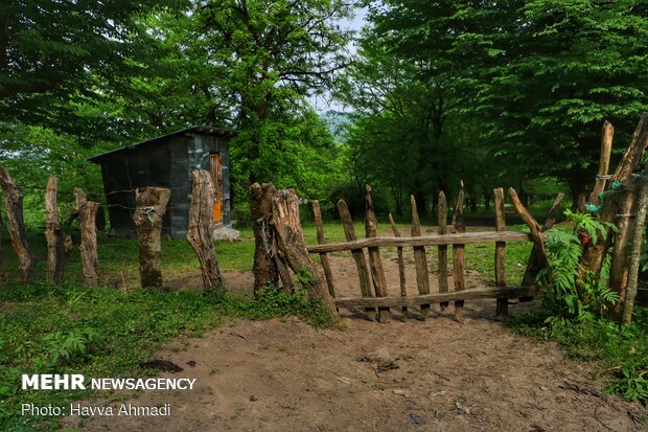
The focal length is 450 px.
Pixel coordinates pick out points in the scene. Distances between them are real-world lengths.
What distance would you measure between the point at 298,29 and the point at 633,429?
1993cm

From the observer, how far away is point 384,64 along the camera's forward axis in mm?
24984

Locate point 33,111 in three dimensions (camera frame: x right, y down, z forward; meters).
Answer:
(-7.26, -2.62, 11.16)

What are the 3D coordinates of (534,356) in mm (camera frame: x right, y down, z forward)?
(2221, 1477, 4703)

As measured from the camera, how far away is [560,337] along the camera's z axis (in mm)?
4812

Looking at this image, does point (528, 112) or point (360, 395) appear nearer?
point (360, 395)

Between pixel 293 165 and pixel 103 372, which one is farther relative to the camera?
pixel 293 165

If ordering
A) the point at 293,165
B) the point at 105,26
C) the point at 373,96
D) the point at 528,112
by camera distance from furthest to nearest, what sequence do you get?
1. the point at 373,96
2. the point at 293,165
3. the point at 528,112
4. the point at 105,26

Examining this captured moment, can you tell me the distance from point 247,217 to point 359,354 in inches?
823

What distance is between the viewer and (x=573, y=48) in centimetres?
1406

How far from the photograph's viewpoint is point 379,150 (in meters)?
25.9

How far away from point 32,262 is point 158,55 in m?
6.02

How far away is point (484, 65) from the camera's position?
16.8 metres

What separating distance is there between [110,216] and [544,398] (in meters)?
16.1

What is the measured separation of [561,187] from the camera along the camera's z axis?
3209 cm

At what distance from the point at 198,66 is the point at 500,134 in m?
12.4

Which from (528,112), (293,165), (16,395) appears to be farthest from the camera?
(293,165)

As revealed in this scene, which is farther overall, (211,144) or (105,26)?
(211,144)

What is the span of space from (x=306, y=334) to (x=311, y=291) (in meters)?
0.58

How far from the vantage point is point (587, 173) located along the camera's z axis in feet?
54.3

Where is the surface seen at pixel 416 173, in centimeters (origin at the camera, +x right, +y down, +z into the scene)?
(511, -237, 2464)

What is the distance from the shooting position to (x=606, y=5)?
47.4 feet

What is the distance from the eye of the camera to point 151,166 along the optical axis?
15648 millimetres
